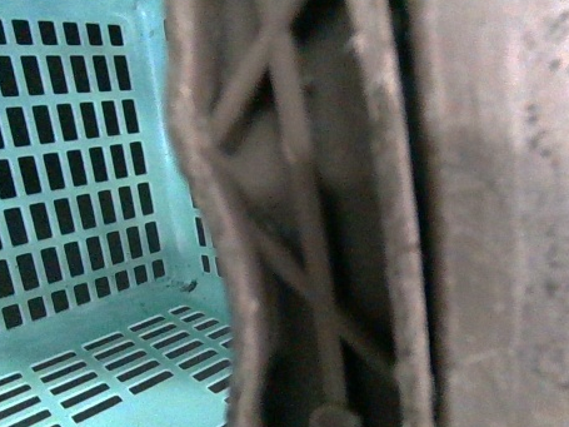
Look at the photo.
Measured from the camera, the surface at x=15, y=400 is 25.2 centimeters away.
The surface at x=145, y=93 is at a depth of 32.6 centimeters.
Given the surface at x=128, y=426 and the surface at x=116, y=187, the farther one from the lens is the surface at x=116, y=187.
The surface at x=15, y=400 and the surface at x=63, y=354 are 4.2 centimeters apart.
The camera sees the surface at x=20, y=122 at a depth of 27.7 centimeters.
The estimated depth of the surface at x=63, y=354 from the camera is 29.2 centimeters.
